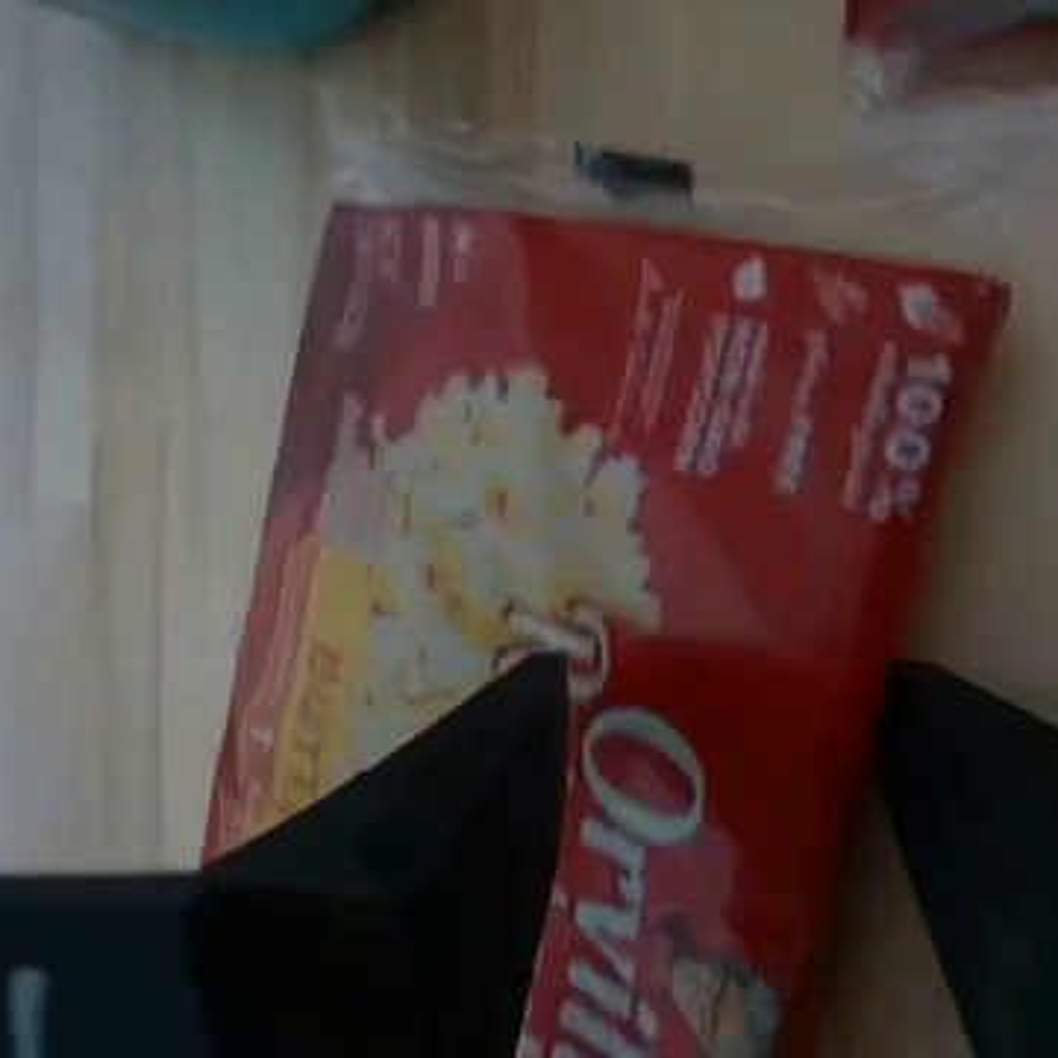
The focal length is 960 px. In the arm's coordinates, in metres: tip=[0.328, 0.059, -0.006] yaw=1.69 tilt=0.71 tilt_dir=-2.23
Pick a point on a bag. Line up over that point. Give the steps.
Bag: at (589, 677)
Spot straight below the gripper: (744, 703)
Gap right in the picture ≈ -0.013 m
Gap up in the picture ≈ 0.003 m
Picture right, in the arm's axes = (cos(yaw), sin(yaw)) = (cos(1.69), sin(1.69)) = (-0.119, 0.993)
Picture up, in the arm's axes = (-sin(yaw), cos(yaw)) = (-0.993, -0.119)
Move = gap right * picture right + gap up * picture up = -0.013 * (-0.119, 0.993) + 0.003 * (-0.993, -0.119) = (-0.001, -0.013) m
New position = tip + move = (0.328, 0.059) + (-0.001, -0.013) = (0.327, 0.046) m
Distance to move = sqrt((-0.001)^2 + (-0.013)^2) = 0.013 m
Lined up before moving (within 0.02 m)? 0.013 < 0.02, so yes
